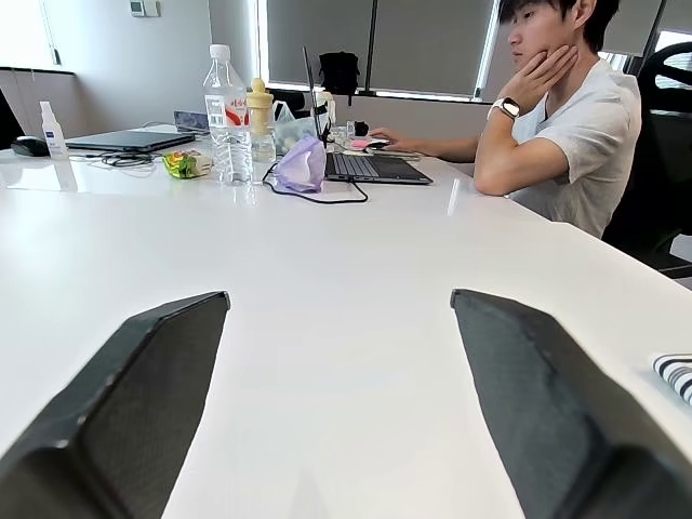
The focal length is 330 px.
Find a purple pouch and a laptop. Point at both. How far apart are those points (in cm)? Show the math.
Purple pouch: pixel (298, 172), depth ≈ 59.2 cm
Laptop: pixel (344, 168), depth ≈ 78.4 cm
Gap in the image plane ≈ 10.9 cm
Depth gap = 78.4 - 59.2 = 19.2 cm
Straight-line distance = √(gap in the image plane² + depth gap²) = √(10.9² + 19.2²) = 22.1 cm
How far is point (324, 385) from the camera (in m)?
0.210
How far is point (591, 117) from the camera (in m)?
0.616
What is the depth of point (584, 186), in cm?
70.3
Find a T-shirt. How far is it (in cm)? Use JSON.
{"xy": [597, 127], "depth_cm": 60.8}
